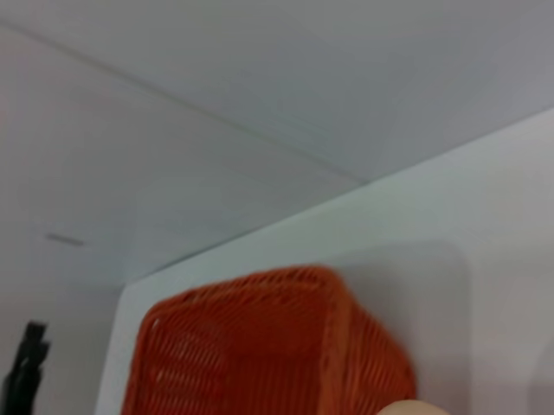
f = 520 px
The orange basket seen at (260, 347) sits 45 cm from the camera.
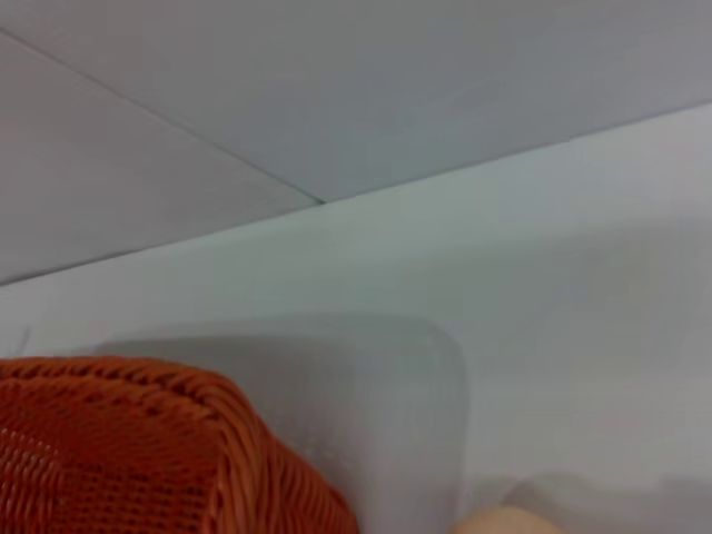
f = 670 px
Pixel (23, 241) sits 46 cm from the camera.
